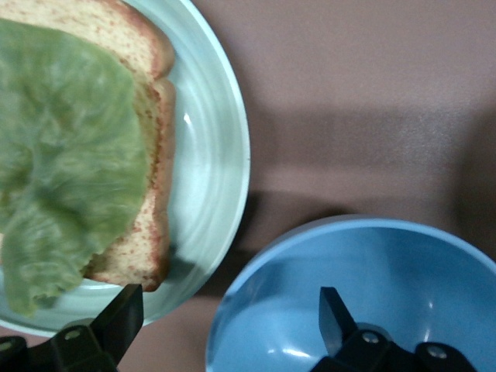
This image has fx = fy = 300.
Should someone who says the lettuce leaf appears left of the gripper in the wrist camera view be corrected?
no

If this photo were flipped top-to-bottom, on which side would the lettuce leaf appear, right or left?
left

